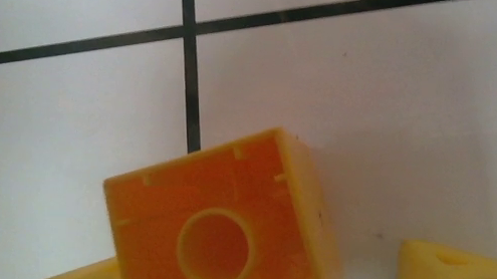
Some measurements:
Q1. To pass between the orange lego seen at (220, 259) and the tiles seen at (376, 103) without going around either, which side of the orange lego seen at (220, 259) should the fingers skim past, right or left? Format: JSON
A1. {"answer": "right"}

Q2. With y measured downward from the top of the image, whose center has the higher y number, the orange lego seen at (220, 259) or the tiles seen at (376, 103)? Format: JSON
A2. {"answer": "the orange lego"}

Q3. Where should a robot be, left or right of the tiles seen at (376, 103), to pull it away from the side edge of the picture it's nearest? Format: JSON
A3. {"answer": "left"}

